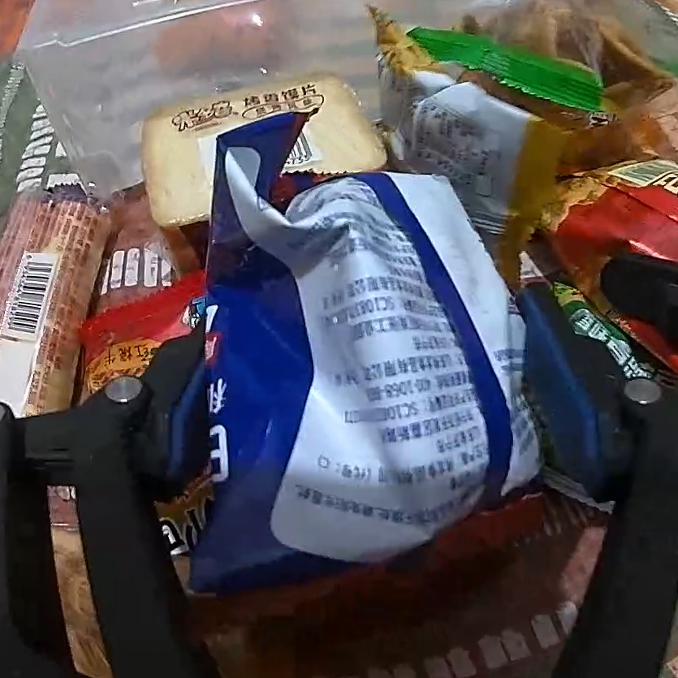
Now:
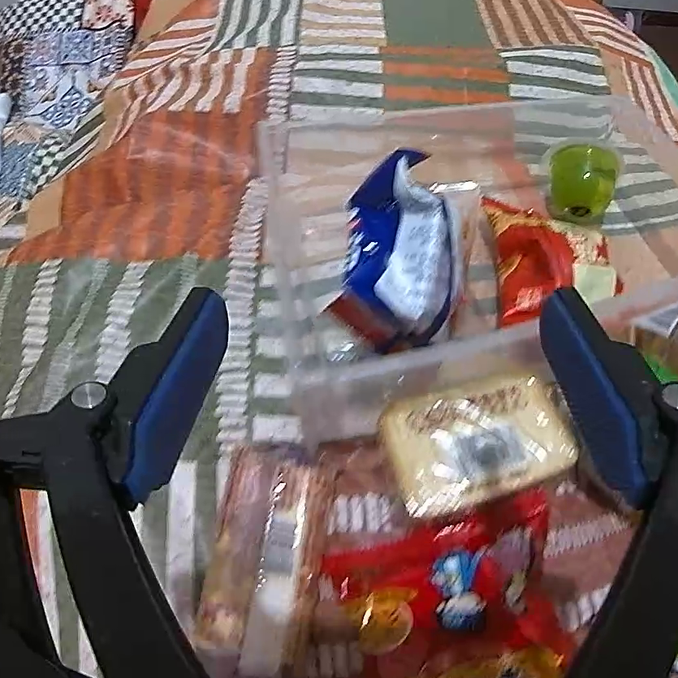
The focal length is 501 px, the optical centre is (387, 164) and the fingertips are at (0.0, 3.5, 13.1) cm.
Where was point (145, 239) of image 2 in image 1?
out of view
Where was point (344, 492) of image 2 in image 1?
[126, 245]
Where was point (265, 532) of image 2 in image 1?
[16, 277]
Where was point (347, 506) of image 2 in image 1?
[125, 259]
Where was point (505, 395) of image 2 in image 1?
[296, 95]
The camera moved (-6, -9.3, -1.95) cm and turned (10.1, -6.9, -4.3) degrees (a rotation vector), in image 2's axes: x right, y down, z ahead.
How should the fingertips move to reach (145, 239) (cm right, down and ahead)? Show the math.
In image 1: out of view, so can't triangulate
Depth by eye ≈ 28.8 cm
Right of the camera ≈ -15.3 cm
Down from the camera ≈ 4.7 cm
Offset = (right, down, depth) - fingertips = (-15.3, 4.7, 28.8) - (0.0, 3.5, 13.1) = (-15.3, 1.2, 15.7) cm
If I closed now, would that point be between the fingertips? no
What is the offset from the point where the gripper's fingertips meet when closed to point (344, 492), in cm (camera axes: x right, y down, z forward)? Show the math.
In image 1: (126, 245)
Lens distortion: too large to triangulate
Depth by eye ≈ 18.5 cm
Right of the camera ≈ -1.9 cm
Down from the camera ≈ 14.4 cm
Offset = (right, down, depth) - fingertips = (-1.9, 14.4, 18.5) - (0.0, 3.5, 13.1) = (-1.9, 10.9, 5.4) cm
If I closed now, would that point be between the fingertips? no
